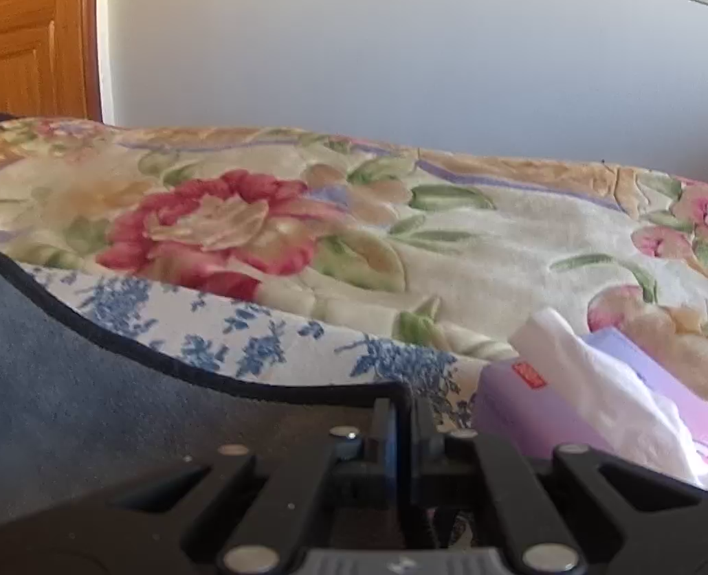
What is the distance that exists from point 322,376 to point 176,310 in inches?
4.84

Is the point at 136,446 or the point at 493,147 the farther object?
the point at 493,147

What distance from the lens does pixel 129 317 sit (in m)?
0.336

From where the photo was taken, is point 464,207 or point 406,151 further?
point 406,151

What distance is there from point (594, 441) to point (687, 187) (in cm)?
56.6

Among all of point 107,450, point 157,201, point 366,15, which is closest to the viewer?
point 107,450

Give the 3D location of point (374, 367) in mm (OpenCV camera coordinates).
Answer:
(11, 46, 291)

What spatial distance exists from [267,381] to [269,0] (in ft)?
4.559

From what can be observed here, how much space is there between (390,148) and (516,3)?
31.54 inches

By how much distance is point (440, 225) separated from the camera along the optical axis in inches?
20.18

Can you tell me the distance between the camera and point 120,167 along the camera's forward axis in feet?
2.180

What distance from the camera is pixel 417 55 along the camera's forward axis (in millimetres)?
1276

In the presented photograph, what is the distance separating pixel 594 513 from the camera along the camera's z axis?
0.211 ft

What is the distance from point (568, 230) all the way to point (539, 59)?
90.3cm

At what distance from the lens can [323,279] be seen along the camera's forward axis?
43.0 cm

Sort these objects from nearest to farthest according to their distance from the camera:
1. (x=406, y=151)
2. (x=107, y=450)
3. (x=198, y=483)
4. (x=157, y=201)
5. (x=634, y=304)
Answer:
(x=198, y=483) → (x=107, y=450) → (x=634, y=304) → (x=157, y=201) → (x=406, y=151)

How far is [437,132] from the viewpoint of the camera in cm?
136.4

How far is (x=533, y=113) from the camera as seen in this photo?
1244 mm

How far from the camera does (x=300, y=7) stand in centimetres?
130.9

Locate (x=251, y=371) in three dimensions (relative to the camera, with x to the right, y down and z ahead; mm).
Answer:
(-60, 49, 293)

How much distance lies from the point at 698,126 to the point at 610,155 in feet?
0.886

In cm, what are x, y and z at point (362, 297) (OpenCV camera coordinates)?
(0.7, 0.8, 39.9)

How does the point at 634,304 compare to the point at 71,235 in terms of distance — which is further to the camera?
the point at 71,235
